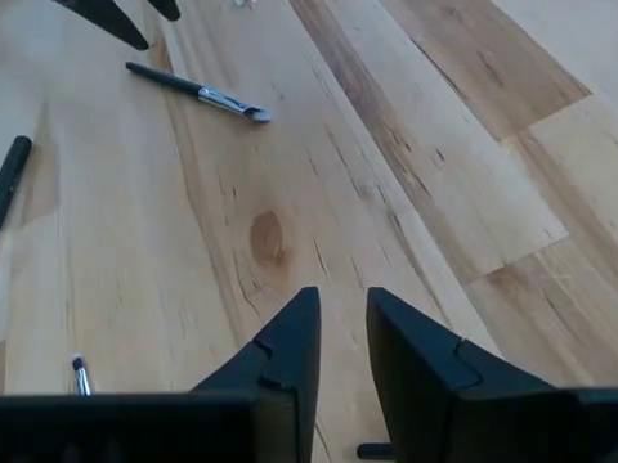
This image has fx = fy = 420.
depth of the point at (x=295, y=94)
Measure in centimeters. Reply in plain English. Answer: Its depth is about 23 centimeters.
How far apart, point to point, are the point at (x=148, y=295) and the point at (x=207, y=102), in centimeters? Reply in plain English. Answer: Around 12 centimeters, point to point.
Is it more than 2 centimeters from the camera to the point at (x=498, y=432)? Yes or no? Answer: Yes.
